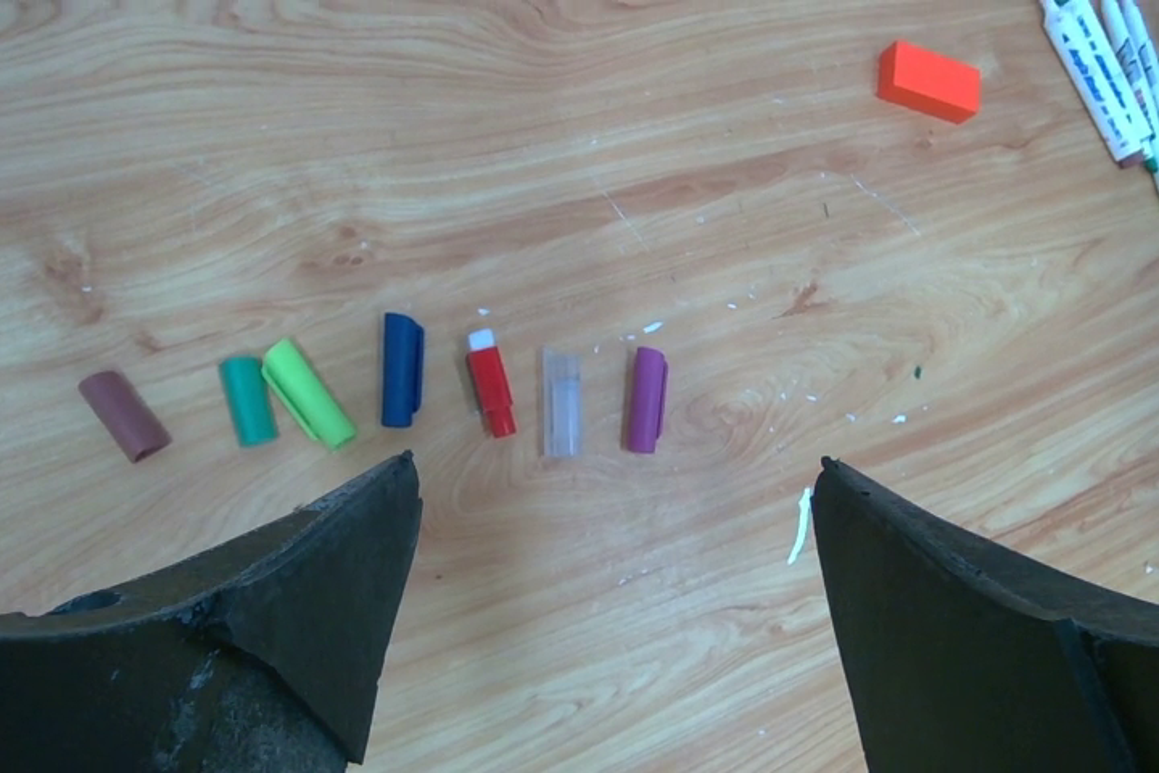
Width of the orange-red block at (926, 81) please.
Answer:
2.8 centimeters
